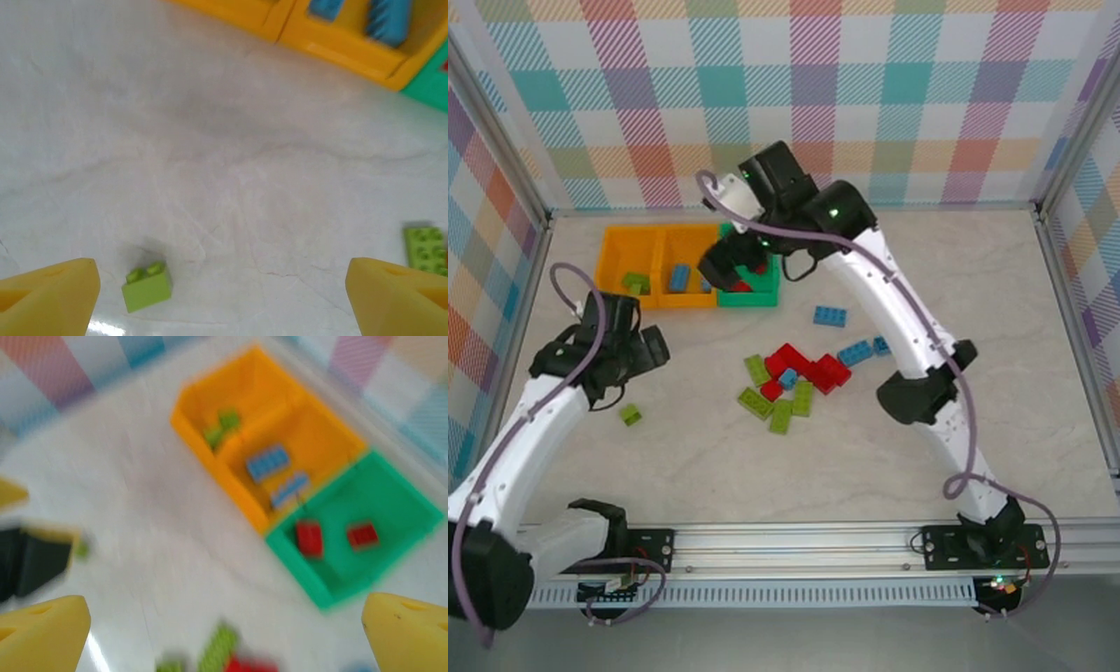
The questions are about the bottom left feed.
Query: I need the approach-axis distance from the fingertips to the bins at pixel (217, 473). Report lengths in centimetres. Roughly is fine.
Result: About 31 centimetres
